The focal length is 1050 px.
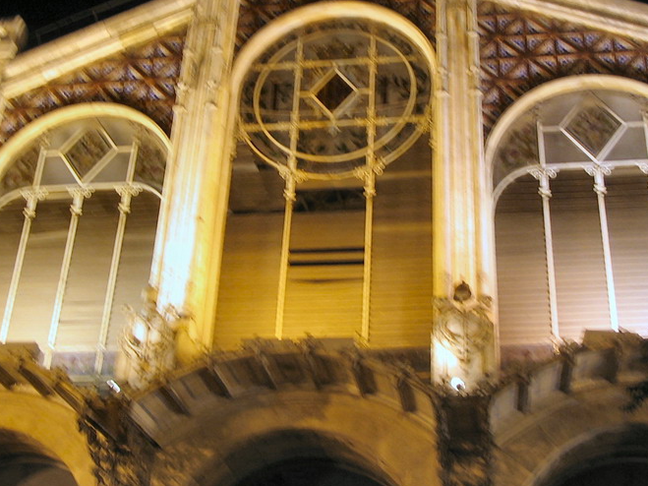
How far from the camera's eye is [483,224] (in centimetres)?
1687

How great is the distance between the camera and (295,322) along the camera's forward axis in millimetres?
16867

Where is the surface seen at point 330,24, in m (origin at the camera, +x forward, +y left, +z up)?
(20.32, -0.13, 4.25)

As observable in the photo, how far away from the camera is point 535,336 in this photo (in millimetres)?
16372

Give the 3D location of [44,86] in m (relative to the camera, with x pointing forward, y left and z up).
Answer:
(20.55, 5.48, 3.08)

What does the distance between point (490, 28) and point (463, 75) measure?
5.72ft

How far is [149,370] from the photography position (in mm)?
15234

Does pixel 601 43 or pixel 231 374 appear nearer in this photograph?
pixel 231 374

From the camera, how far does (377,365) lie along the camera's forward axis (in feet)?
45.8

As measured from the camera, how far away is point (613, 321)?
16.4m

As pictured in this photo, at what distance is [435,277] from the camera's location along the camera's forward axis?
53.9 feet

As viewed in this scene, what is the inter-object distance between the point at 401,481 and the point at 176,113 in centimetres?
814

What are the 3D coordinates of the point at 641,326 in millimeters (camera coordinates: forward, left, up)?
(16282, -4953, -1296)

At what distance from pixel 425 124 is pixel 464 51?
1567 millimetres

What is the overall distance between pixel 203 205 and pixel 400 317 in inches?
152

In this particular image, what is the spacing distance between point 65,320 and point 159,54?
228 inches

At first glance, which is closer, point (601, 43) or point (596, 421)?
point (596, 421)

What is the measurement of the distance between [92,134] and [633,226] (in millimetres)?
10066

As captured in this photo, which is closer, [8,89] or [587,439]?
[587,439]

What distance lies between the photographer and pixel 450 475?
14021mm

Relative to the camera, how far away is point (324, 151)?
1868 centimetres
